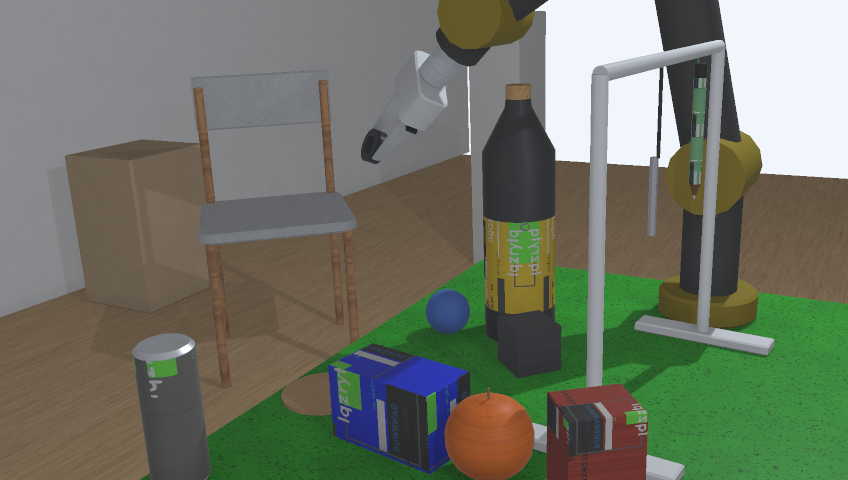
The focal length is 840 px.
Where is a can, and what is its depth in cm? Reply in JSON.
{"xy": [172, 407], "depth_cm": 72.2}
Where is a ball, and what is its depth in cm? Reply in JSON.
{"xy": [447, 311], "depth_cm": 104.3}
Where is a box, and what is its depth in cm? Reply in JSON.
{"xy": [396, 404], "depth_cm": 76.5}
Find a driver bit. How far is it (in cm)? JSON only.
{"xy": [652, 196], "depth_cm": 82.3}
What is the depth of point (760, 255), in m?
3.402
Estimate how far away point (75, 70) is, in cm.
319.6
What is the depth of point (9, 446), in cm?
214.4
